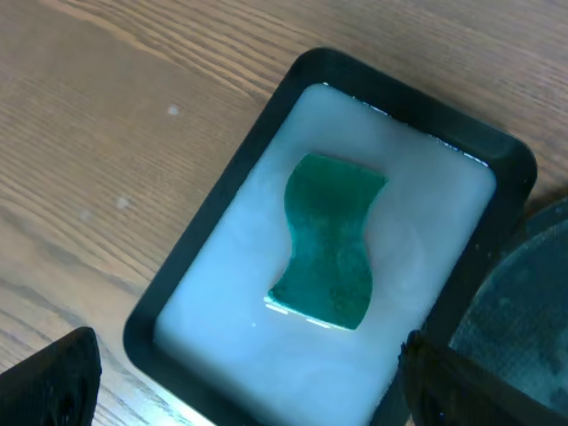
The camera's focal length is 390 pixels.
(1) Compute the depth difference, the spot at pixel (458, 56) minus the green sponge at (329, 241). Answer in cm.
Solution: 6.1
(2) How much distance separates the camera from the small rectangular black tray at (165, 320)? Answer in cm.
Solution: 28.7
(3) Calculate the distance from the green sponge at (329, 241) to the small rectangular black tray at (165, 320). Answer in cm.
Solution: 13.8
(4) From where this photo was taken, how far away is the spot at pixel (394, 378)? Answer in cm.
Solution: 28.0
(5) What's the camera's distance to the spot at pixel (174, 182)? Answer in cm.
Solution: 31.5
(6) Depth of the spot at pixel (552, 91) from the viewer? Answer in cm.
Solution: 32.6
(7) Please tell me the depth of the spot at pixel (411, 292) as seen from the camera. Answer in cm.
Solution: 29.1
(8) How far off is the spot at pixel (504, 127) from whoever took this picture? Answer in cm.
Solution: 32.1
